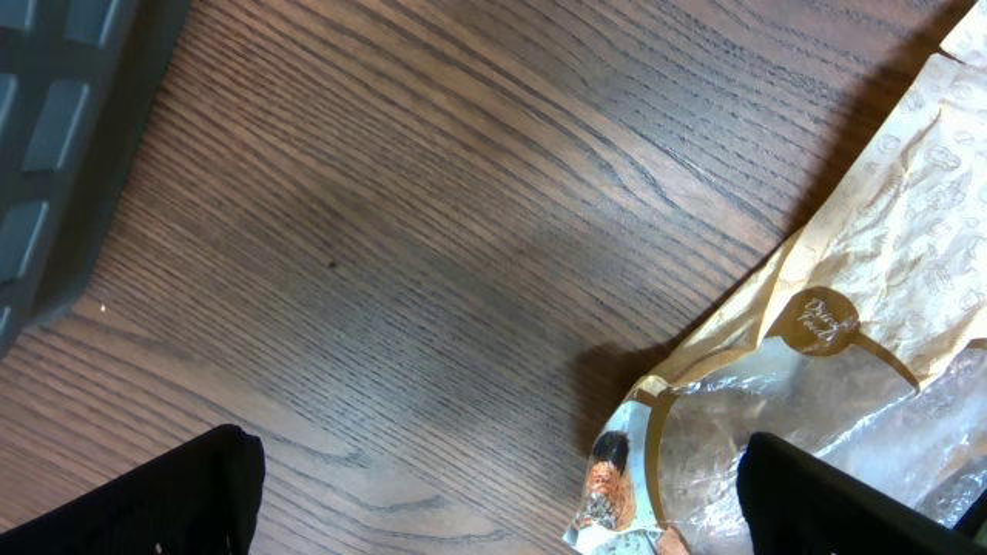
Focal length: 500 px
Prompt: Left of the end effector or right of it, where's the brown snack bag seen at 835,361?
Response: Looks like right.

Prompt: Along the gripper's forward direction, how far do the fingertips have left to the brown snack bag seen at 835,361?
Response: 2.4 in from the fingertips.

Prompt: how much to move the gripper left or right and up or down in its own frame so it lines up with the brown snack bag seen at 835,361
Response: It's 4.3 in to the right and 0.8 in down.

